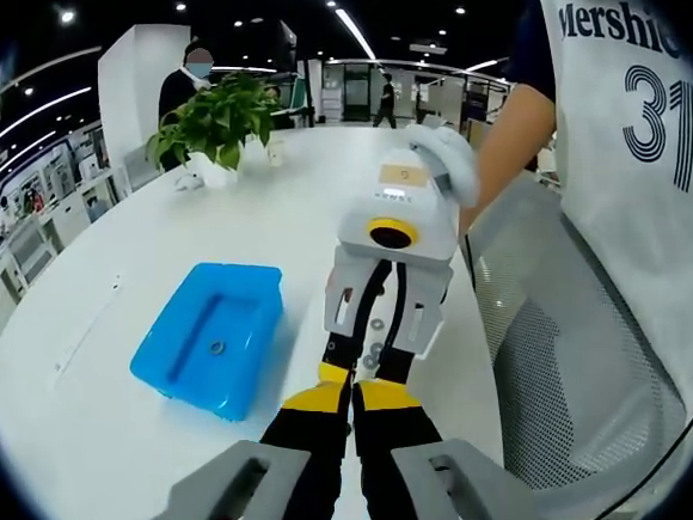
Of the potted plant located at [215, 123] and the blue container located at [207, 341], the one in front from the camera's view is the blue container.
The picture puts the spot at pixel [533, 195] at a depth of 28.3 centimetres.
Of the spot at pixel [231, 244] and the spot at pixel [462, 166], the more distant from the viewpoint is the spot at pixel [231, 244].
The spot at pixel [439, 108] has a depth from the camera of 503.7 centimetres.
